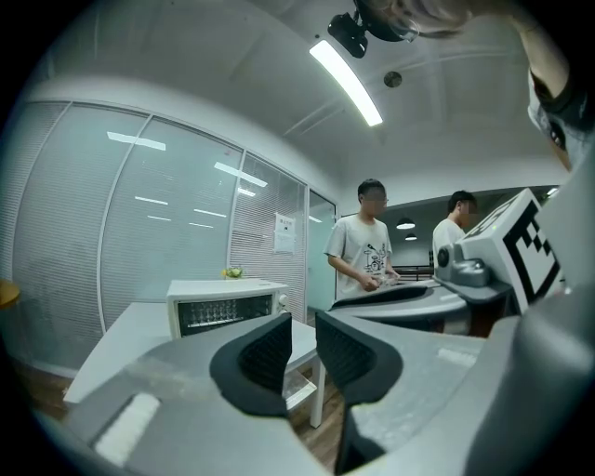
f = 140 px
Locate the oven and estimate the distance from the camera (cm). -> (229,306), 58cm
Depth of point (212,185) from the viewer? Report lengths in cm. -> approximately 116cm
